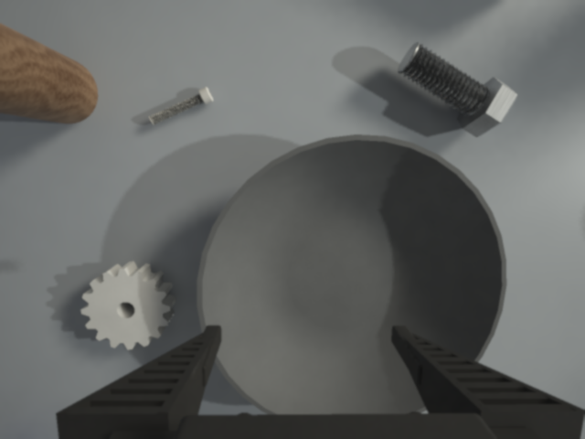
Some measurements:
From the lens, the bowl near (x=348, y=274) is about 24 cm away.
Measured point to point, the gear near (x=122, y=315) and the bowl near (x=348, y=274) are 15 cm apart.
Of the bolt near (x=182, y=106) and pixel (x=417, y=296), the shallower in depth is the bolt near (x=182, y=106).
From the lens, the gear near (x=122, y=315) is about 22 cm away.
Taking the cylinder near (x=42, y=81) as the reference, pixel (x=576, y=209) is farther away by 9 cm.
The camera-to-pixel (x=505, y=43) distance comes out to 23 cm.
